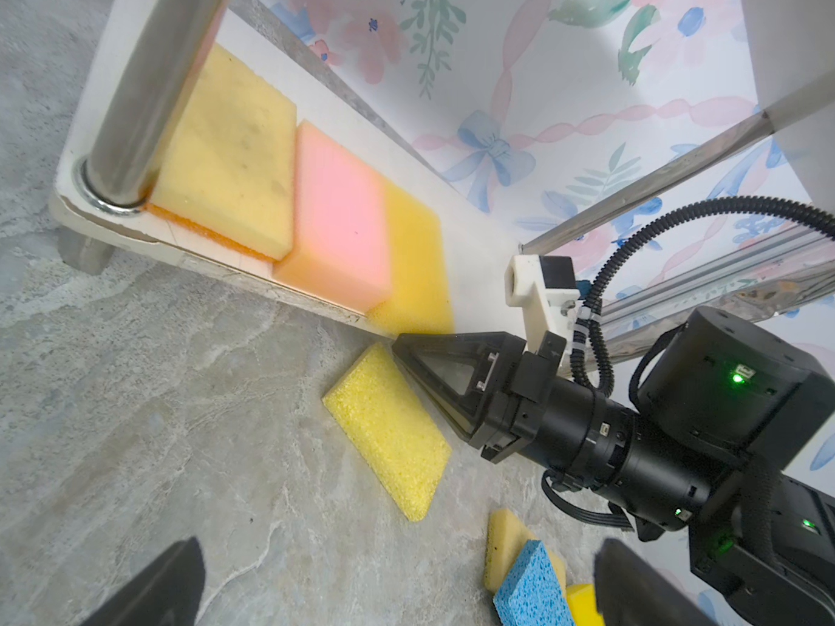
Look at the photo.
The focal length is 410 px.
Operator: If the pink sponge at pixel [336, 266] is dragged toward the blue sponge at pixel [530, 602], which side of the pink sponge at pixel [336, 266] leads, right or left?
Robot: right
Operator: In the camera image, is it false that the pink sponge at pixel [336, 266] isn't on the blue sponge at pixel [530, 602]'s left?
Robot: yes
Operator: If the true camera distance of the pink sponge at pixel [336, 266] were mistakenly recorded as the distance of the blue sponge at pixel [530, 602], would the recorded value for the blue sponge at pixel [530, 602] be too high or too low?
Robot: too low
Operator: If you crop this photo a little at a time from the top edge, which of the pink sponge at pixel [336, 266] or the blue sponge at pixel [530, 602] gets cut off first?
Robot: the pink sponge
